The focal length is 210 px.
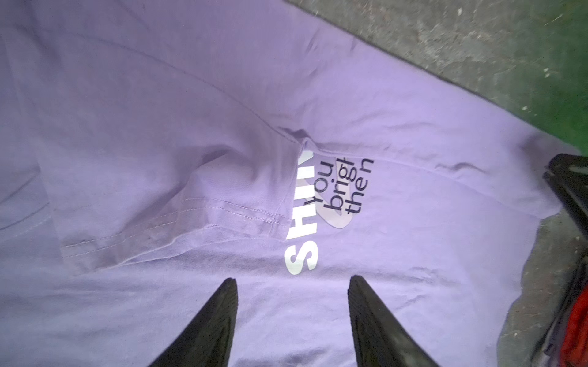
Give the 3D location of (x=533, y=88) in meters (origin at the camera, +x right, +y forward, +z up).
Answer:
(0.299, 0.256, 0.101)

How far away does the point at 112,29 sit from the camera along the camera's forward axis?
0.429 ft

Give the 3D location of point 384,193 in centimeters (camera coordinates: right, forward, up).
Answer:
(9.3, 20.9, -1.7)

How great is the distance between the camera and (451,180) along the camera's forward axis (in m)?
0.23

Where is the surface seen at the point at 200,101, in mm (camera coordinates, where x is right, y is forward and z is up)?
(-68, 151, 51)

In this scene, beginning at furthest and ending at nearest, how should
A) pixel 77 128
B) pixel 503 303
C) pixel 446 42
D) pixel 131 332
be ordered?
pixel 503 303 > pixel 446 42 > pixel 131 332 > pixel 77 128

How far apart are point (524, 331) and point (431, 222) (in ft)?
0.99

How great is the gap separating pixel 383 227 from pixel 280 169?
12.6 centimetres

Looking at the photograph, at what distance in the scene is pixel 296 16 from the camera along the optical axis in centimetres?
16.2

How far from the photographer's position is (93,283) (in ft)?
0.48

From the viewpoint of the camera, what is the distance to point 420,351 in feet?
0.18

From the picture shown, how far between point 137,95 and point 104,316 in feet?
0.50

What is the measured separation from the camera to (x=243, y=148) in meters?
0.16

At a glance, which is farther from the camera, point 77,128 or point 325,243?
point 325,243

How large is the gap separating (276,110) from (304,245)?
11.6 centimetres

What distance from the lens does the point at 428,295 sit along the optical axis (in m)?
0.25

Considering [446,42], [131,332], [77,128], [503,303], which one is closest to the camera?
[77,128]

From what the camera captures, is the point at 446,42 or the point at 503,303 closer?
the point at 446,42

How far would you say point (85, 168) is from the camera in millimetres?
137

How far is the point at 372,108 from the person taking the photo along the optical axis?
192 mm

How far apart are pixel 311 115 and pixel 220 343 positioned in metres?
0.15

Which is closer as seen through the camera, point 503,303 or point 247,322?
point 247,322

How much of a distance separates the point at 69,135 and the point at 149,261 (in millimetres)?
95
